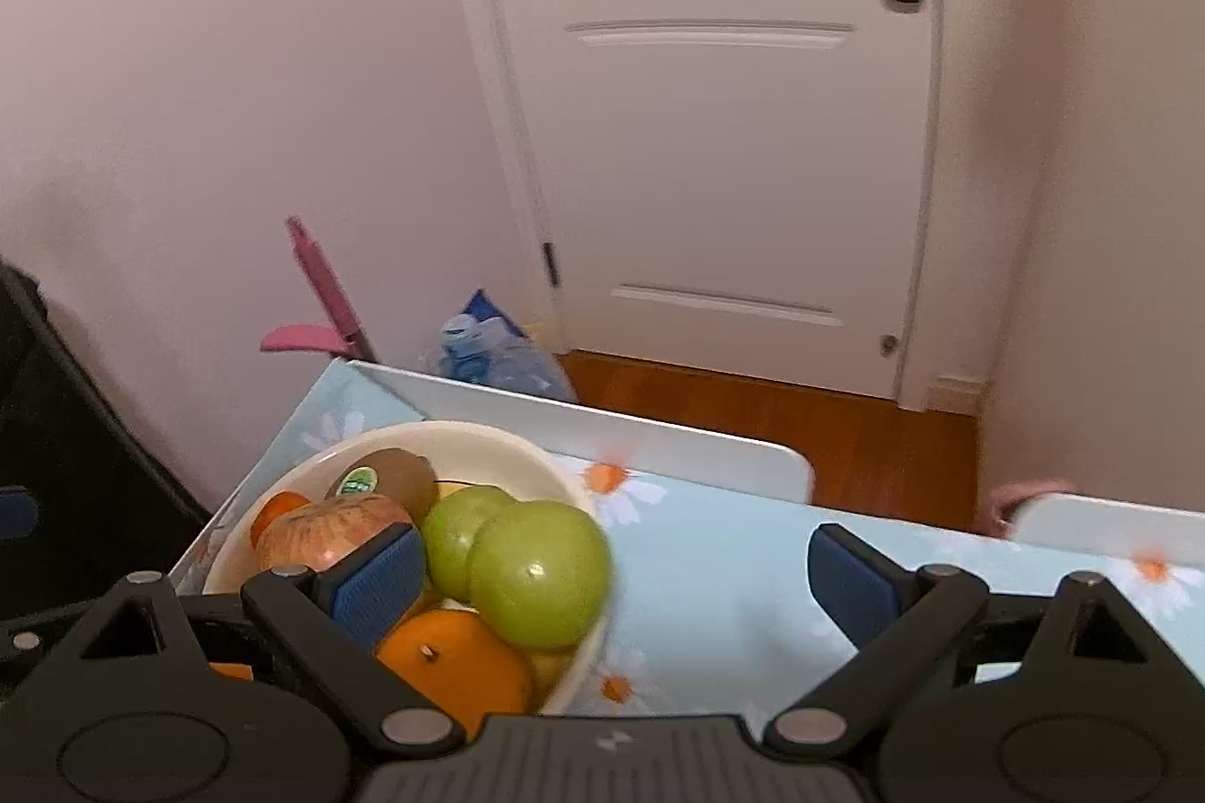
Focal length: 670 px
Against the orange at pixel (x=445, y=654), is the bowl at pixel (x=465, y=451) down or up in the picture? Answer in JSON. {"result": "up"}
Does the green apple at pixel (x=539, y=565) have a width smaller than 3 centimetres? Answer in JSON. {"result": false}
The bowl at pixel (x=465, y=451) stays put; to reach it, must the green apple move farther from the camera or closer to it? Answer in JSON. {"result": "farther"}
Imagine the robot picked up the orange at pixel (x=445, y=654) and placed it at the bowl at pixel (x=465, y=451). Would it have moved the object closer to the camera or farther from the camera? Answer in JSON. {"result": "farther"}
